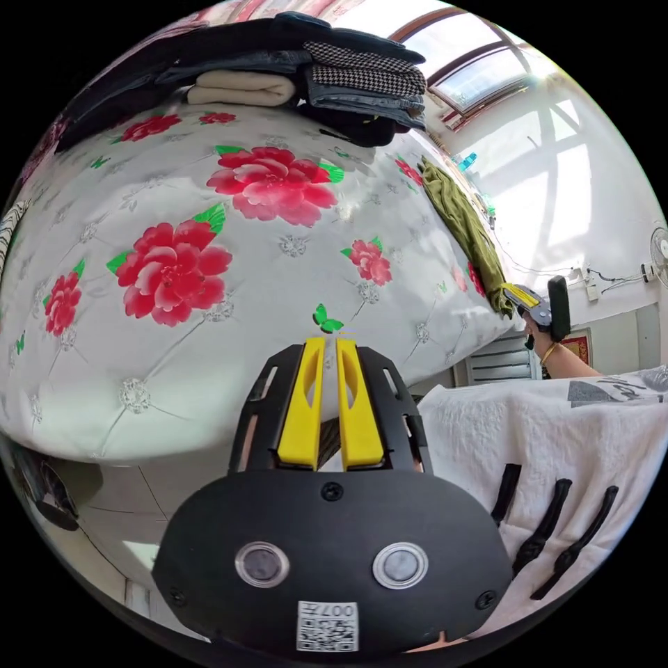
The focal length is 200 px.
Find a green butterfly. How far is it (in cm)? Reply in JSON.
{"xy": [328, 325], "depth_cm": 19.2}
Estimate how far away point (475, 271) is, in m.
0.48
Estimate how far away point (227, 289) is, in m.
0.16
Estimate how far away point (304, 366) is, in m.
0.10
